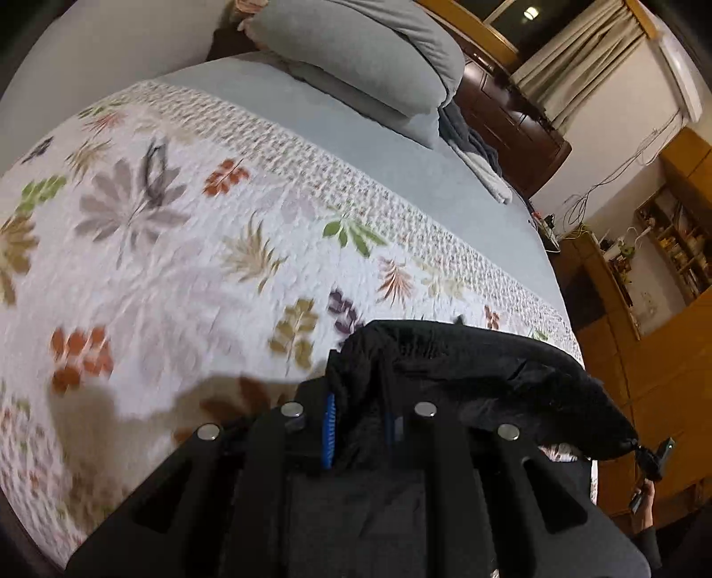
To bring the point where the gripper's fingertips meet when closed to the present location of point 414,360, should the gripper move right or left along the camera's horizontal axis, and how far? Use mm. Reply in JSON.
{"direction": "right", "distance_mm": 32}

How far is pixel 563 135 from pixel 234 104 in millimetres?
1990

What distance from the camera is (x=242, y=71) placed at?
1.829ft

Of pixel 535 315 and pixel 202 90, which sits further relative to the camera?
pixel 535 315

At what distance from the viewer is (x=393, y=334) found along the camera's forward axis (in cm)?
15.0

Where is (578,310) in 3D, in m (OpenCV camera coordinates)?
(1.771, 0.146, 1.663)

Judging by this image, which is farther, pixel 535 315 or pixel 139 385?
pixel 535 315

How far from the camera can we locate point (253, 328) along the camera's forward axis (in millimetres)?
271

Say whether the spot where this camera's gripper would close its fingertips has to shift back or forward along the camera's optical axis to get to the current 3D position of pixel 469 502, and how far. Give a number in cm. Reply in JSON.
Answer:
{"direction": "back", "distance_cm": 8.9}

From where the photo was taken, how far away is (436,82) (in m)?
0.671

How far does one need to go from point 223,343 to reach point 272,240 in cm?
16.0

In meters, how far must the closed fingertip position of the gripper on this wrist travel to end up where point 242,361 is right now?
0.163

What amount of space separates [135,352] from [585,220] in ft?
9.353

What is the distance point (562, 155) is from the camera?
1.369 meters

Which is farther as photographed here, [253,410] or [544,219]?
[544,219]

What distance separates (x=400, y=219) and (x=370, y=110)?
0.513 metres

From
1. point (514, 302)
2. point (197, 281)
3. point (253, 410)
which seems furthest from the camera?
point (514, 302)

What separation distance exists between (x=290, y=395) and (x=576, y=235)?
8.739ft

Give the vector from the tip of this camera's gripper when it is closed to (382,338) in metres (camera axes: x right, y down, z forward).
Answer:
(0.013, -0.010, 0.015)

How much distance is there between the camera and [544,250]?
1.229 meters

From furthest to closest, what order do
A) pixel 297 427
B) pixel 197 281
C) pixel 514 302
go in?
pixel 514 302
pixel 197 281
pixel 297 427

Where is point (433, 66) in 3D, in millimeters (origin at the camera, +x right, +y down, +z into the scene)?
(251, -751, 651)

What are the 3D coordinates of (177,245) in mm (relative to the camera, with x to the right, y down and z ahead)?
(-205, -54, 259)

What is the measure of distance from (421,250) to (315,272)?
10.91 inches

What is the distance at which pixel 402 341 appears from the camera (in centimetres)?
15.1

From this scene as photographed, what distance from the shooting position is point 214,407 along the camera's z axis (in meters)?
0.204

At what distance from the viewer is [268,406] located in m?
0.235
